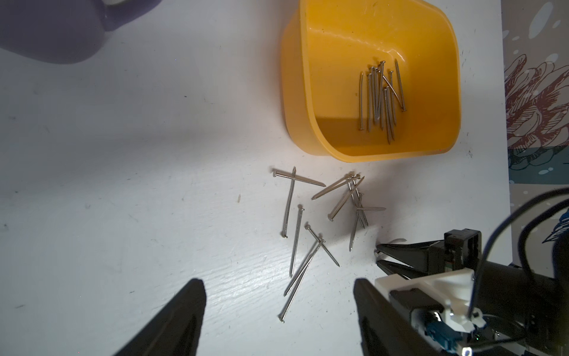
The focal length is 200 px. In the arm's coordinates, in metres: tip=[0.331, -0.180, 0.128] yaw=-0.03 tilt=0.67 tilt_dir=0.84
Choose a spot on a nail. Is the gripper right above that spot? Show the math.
Nail: pixel (277, 173)
Where the gripper would land: (228, 231)
Error right in the image ≈ 0.050 m
Error up in the image ≈ 0.054 m
Image right, in the arm's axes = (cos(yaw), sin(yaw)) = (cos(-0.03), sin(-0.03)) = (1.000, -0.030)
Image up, in the arm's axes = (-sin(yaw), cos(yaw)) = (0.030, 1.000)
Move = error right × image right + error up × image up = 0.050 × (1.000, -0.030) + 0.054 × (0.030, 1.000) = (0.052, 0.052) m
Target = tip + move = (0.331, -0.180) + (0.052, 0.052) = (0.383, -0.128) m
Length of the move = √(0.052² + 0.052²) = 0.074 m
Lined up (within 0.02 m)? 0.074 ≥ 0.02, so no
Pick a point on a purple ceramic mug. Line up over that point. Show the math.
Purple ceramic mug: pixel (54, 31)
Where the gripper would land: (228, 231)
Error right in the image ≈ -0.102 m
Error up in the image ≈ 0.119 m
Image right, in the arm's axes = (cos(yaw), sin(yaw)) = (cos(-0.03), sin(-0.03)) = (1.000, -0.030)
Image up, in the arm's axes = (-sin(yaw), cos(yaw)) = (0.030, 1.000)
Move = error right × image right + error up × image up = -0.102 × (1.000, -0.030) + 0.119 × (0.030, 1.000) = (-0.098, 0.122) m
Target = tip + move = (0.331, -0.180) + (-0.098, 0.122) = (0.233, -0.058) m
Length of the move = √((-0.098)² + 0.122²) = 0.156 m
Lined up before moving (within 0.02 m)? 0.156 ≥ 0.02, so no
